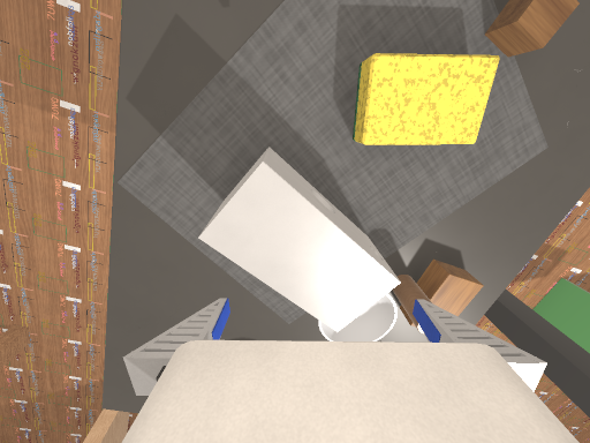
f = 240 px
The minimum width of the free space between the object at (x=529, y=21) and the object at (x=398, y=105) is 1 inch.
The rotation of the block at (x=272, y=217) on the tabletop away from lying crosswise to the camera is 43 deg.
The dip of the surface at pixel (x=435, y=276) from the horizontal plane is 90 deg.
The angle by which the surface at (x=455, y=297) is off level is 0 deg.
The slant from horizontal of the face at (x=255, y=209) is 0 deg.
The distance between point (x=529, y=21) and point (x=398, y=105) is 4 inches.
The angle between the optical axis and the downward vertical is 24 deg.
